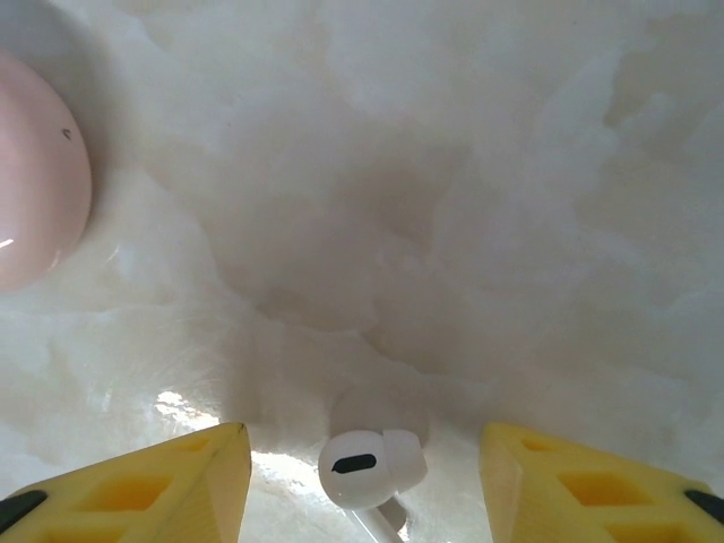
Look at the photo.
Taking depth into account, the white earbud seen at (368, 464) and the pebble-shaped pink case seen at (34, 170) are 8.2 centimetres apart.
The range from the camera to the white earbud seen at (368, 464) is 8.7 centimetres.
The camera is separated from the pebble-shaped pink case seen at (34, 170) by 7.9 centimetres.
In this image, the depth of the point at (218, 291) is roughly 9.7 centimetres.
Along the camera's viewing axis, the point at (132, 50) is 8.9 centimetres out.
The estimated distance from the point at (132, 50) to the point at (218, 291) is 5.2 centimetres.
